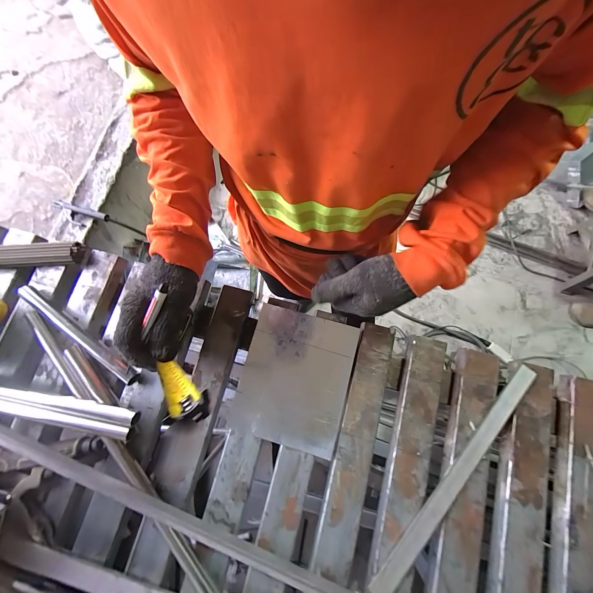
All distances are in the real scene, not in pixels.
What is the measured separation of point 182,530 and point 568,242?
1909 millimetres

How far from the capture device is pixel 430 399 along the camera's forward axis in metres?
0.378

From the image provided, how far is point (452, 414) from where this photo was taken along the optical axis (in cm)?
38.1

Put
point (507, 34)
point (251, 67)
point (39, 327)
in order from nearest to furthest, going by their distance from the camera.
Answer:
point (507, 34), point (251, 67), point (39, 327)

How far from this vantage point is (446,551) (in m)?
0.336

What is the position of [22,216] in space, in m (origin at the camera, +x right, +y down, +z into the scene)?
(-1.181, -0.347, 1.142)

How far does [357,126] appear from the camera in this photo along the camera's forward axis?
0.197 metres

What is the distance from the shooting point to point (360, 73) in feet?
0.541

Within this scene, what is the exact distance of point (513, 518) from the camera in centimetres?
34.1

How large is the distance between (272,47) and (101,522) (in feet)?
1.773

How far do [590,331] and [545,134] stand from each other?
1.566 meters

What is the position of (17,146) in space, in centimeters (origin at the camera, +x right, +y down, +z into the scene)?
(-131.1, -70.6, 124.6)

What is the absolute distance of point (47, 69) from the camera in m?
1.354

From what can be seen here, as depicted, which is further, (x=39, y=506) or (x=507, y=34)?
(x=39, y=506)

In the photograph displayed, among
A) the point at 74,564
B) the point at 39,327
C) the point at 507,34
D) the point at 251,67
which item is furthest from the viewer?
the point at 39,327

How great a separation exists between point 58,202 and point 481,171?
1.293 meters

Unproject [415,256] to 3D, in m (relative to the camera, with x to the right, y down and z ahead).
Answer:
(0.131, -0.044, 0.292)

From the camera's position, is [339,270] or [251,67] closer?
[251,67]

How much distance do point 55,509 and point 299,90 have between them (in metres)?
0.553

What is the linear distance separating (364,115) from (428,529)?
0.470 m

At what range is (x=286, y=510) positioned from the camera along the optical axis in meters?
0.348

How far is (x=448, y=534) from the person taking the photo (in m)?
0.340

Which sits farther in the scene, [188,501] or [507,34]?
[188,501]
